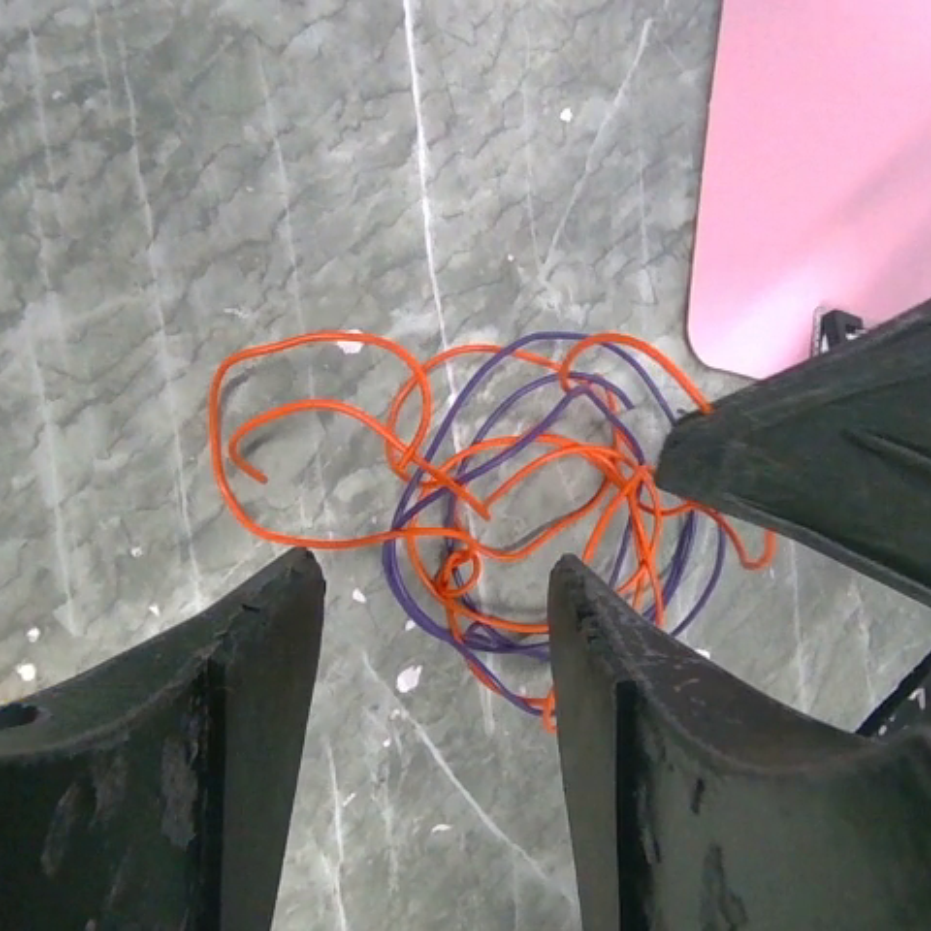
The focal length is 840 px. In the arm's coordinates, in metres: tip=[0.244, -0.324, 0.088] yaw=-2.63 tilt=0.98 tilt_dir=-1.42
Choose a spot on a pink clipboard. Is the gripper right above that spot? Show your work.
Pink clipboard: pixel (900, 111)
Spot straight below the gripper: (303, 535)
Error right in the image ≈ 0.226 m
Error up in the image ≈ 0.156 m
Image right, in the arm's axes = (cos(yaw), sin(yaw)) = (cos(-2.63), sin(-2.63)) = (-0.872, -0.490)
Image up, in the arm's axes = (-sin(yaw), cos(yaw)) = (0.490, -0.872)
Move = error right · image right + error up · image up = 0.226 · (-0.872, -0.490) + 0.156 · (0.490, -0.872) = (-0.121, -0.247) m
New position = tip + move = (0.244, -0.324) + (-0.121, -0.247) = (0.123, -0.571) m
Length of the move = √((-0.121)² + (-0.247)²) = 0.275 m
Lined up (within 0.02 m)? 0.275 ≥ 0.02, so no
